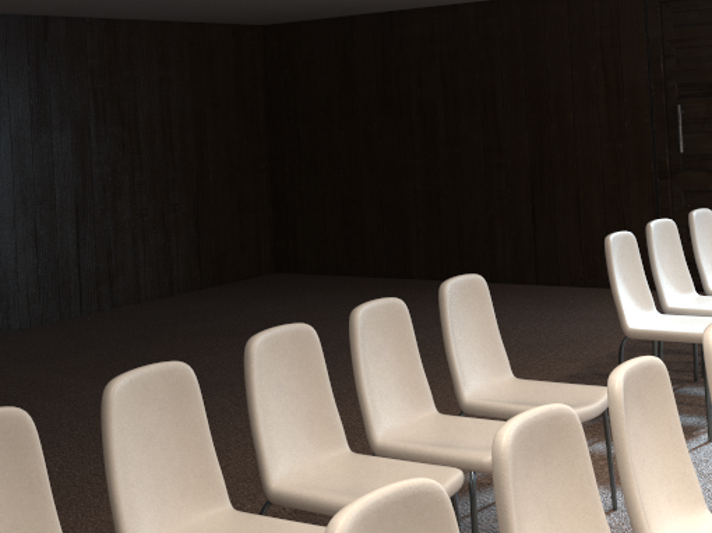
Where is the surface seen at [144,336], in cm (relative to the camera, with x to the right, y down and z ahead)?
(-154, 51, 895)

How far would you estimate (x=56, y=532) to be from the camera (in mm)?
3007

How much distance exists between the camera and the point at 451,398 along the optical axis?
22.2ft

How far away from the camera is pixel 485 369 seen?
4.90 metres

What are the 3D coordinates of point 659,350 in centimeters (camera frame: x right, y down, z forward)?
(154, 41, 650)

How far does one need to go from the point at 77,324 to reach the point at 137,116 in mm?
1972

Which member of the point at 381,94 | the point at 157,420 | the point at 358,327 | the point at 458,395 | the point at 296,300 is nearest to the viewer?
the point at 157,420

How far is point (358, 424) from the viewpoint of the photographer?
627 cm

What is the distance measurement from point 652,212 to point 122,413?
7.46m

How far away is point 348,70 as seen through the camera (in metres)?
11.4

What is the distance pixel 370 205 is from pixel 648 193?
265cm

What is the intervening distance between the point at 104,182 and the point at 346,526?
8442 mm

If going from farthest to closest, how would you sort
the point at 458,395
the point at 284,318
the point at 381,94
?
the point at 381,94 > the point at 284,318 > the point at 458,395

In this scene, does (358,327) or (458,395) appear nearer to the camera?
(358,327)

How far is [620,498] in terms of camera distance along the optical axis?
5.02m

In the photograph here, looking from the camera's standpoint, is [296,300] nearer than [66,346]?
No

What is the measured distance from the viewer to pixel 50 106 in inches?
380

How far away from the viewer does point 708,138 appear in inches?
383

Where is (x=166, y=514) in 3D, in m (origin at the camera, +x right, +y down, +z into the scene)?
(-0.50, 0.65, 3.34)

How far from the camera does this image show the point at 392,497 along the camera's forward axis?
7.27 ft

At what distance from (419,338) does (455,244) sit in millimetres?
2692

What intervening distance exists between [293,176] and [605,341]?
180 inches

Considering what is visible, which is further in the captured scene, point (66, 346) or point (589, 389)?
point (66, 346)
